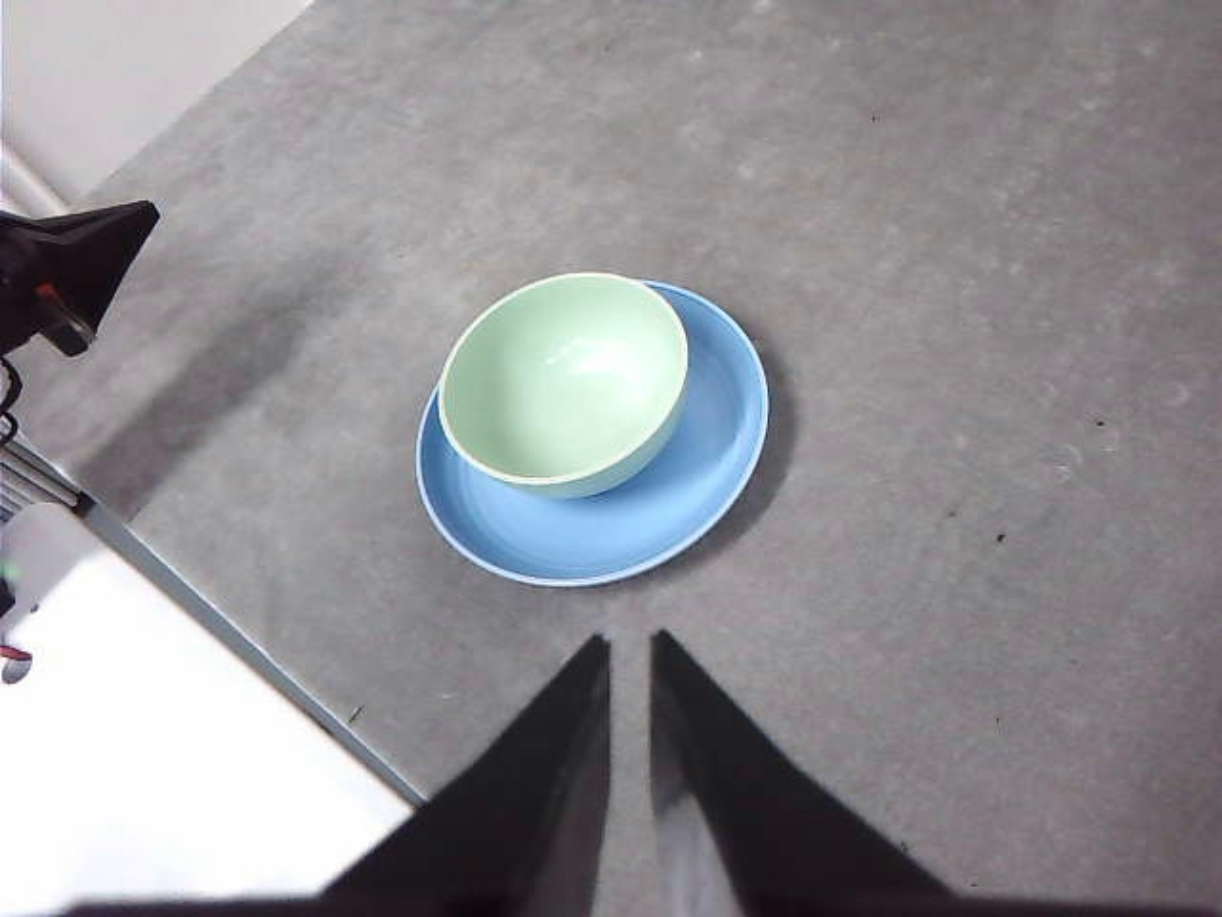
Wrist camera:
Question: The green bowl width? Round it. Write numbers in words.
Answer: Thirteen centimetres

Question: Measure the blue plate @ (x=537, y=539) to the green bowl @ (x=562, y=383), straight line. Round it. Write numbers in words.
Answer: Ten centimetres

